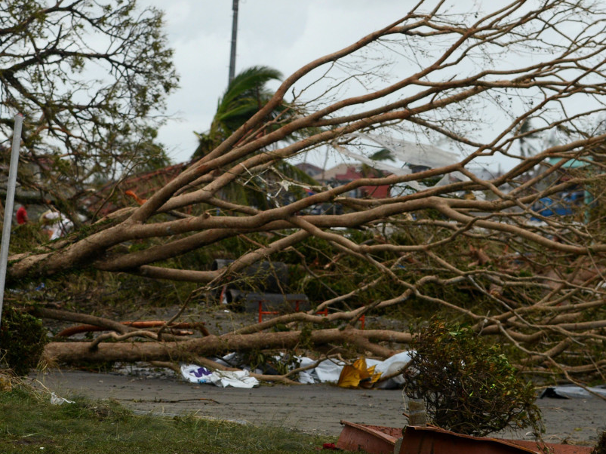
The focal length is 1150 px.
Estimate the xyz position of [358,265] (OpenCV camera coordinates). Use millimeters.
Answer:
(670, 468, 14314)

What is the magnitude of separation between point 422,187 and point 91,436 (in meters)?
6.41

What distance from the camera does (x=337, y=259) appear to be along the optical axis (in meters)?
14.0

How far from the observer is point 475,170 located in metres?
13.4

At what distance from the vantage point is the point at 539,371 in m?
12.4

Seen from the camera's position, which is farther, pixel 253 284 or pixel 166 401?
pixel 253 284

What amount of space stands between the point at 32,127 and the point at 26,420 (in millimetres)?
7586

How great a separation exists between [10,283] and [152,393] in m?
2.08

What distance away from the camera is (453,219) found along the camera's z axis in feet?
41.3

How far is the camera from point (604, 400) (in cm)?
1358

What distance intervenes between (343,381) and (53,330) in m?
3.77

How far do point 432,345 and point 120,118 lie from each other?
8807 millimetres

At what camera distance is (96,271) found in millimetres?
13657

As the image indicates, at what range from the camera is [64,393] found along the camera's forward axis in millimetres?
11584

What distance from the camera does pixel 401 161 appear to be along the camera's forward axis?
16469 millimetres

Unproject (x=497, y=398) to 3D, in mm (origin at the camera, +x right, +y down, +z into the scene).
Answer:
(1306, 1158, 7944)

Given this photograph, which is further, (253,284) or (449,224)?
(253,284)

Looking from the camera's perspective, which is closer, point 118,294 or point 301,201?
point 301,201

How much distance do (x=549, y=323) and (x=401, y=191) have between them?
2304mm

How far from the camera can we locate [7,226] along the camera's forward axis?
1049 cm

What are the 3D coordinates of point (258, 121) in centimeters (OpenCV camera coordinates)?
(-51, -119, 1301)
